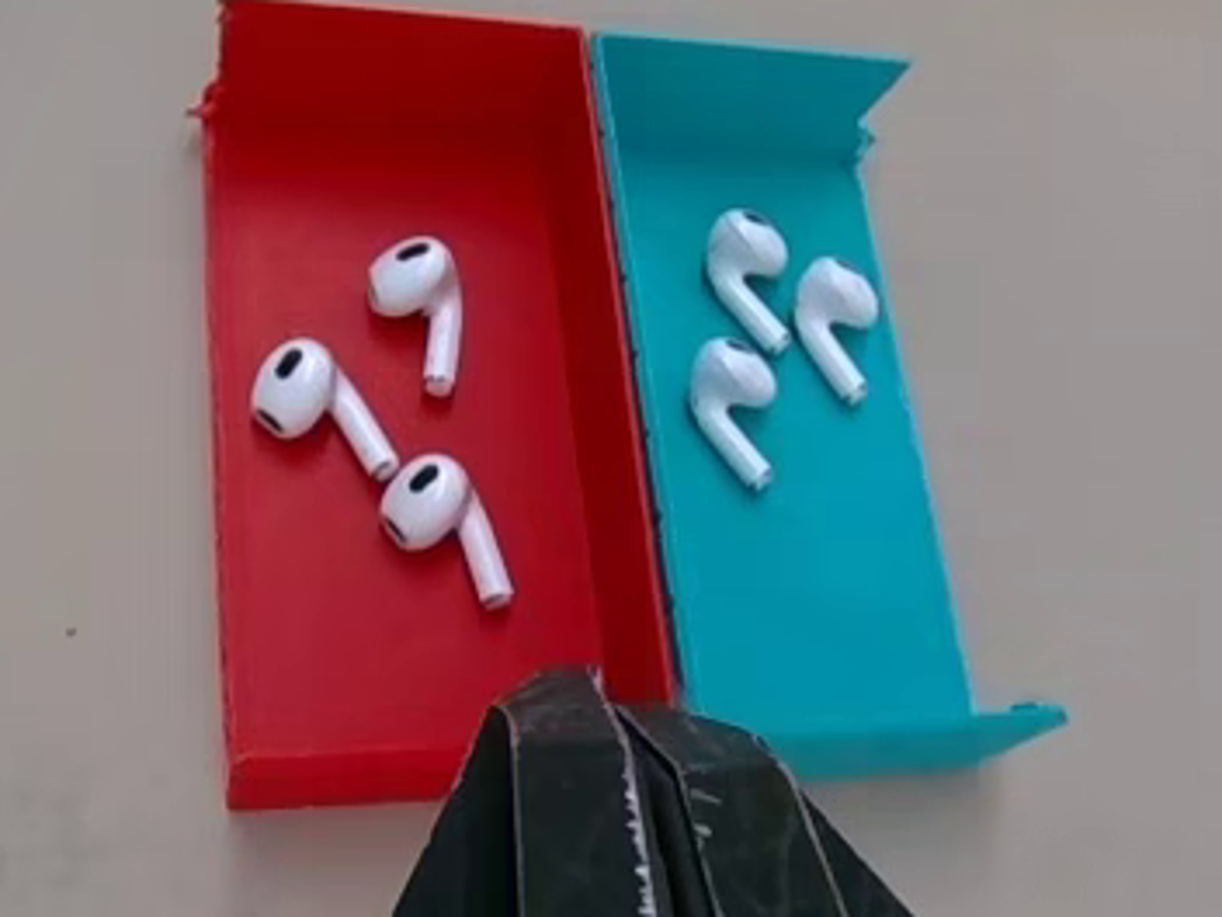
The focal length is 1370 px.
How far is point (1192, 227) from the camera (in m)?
0.330
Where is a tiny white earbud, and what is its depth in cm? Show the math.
Location: (748, 248)
Endpoints: (744, 209), (749, 331)
Apparent size = √((749 − 744)² + (331 − 209)²) = 122 px
Physical size ≈ 2.5 cm
Distance = focal length × physical size / apparent size = 1370 × 2.5 / 122 = 28.1 cm
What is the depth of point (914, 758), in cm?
25.7
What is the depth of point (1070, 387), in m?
0.305
